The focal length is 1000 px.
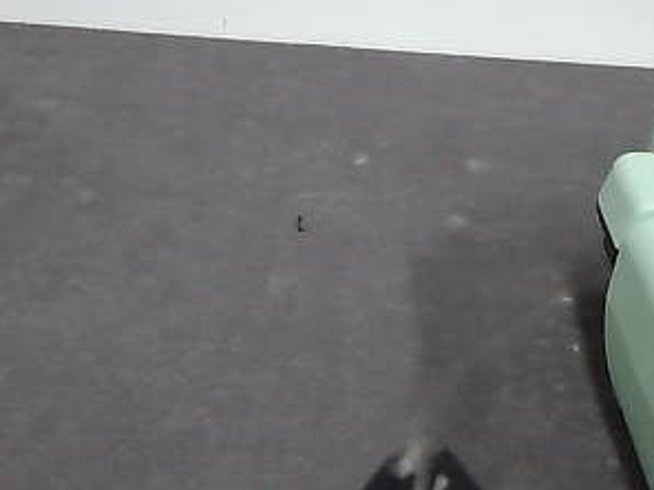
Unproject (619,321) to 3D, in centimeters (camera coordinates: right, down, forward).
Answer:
(9.9, 2.6, 33.3)

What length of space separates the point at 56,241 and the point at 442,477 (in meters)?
0.363

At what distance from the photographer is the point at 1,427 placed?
1.108ft

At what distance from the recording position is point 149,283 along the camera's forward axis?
42.1cm

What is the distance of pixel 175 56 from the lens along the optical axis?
677 millimetres

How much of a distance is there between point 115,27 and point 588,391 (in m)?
0.476

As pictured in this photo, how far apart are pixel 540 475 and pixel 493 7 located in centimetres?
45.5

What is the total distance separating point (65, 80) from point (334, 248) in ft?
0.844

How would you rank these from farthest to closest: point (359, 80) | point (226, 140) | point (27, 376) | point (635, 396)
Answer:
point (359, 80)
point (226, 140)
point (27, 376)
point (635, 396)

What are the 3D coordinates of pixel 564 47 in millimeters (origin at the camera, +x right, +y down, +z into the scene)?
(172, -144, 715)

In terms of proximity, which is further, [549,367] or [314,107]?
[314,107]

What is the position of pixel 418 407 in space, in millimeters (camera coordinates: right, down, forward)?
(33, 58, 354)

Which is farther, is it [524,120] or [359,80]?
[359,80]

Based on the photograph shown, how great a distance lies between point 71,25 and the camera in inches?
28.34

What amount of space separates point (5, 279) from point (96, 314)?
4.7 centimetres

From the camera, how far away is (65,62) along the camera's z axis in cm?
65.7

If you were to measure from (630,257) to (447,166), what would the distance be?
225 millimetres

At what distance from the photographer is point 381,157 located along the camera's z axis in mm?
546

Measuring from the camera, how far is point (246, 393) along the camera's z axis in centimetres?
35.8

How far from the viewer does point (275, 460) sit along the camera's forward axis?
327 millimetres

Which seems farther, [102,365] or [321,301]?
[321,301]

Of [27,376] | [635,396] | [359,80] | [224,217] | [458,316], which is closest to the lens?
[635,396]

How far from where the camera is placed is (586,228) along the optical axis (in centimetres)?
48.0
